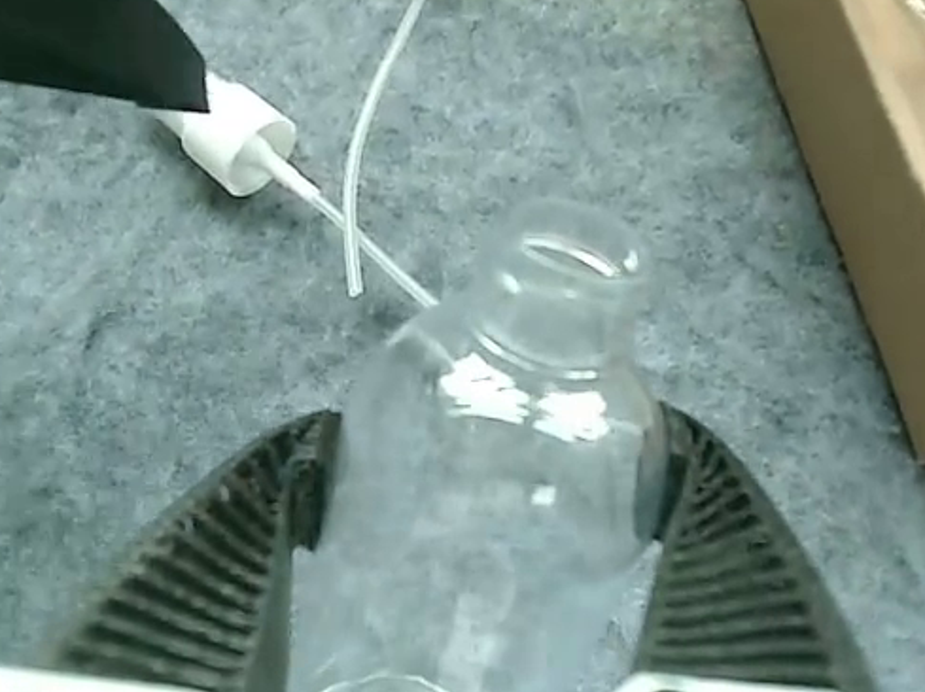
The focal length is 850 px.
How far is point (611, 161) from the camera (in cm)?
21.9
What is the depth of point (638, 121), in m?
0.22
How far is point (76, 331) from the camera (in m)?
0.21
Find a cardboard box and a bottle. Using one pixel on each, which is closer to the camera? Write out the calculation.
Cardboard box: at (910, 121), depth ≈ 17.8 cm
Bottle: at (494, 509), depth ≈ 12.3 cm
Compare the depths: 12.3 < 17.8
Closer: bottle
